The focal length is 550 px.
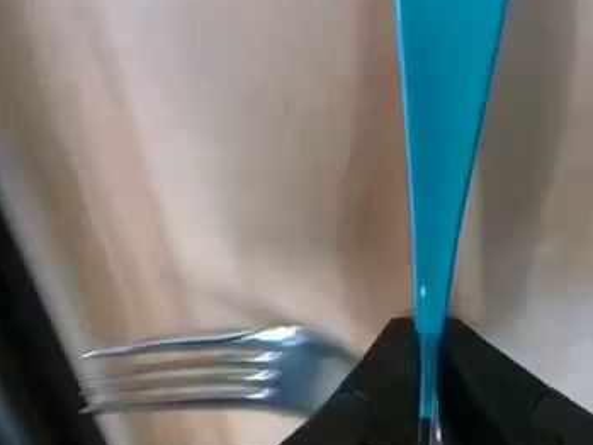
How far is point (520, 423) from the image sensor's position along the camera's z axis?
0.198ft

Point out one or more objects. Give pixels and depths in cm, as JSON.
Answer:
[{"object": "teal-handled fork", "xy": [447, 126], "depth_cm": 8.2}]

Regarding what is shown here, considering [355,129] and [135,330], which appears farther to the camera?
[135,330]

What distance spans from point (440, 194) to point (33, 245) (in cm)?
9.2

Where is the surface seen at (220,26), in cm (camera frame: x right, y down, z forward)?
(-1.2, -3.2, 9.4)

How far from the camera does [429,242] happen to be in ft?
0.293

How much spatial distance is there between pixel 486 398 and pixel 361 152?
0.151 ft

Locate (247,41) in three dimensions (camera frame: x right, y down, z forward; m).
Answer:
(-0.008, -0.029, 0.093)

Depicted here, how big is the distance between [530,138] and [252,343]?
72mm

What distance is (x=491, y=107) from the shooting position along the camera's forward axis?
0.084 metres

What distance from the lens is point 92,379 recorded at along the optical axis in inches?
5.70

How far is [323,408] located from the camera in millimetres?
67

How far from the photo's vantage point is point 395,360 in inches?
3.18

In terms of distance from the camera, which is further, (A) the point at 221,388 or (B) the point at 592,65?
(A) the point at 221,388

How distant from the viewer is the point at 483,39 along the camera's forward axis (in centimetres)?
7.6

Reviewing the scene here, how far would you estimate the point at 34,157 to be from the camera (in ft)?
0.391

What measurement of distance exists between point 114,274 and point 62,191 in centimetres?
2.0
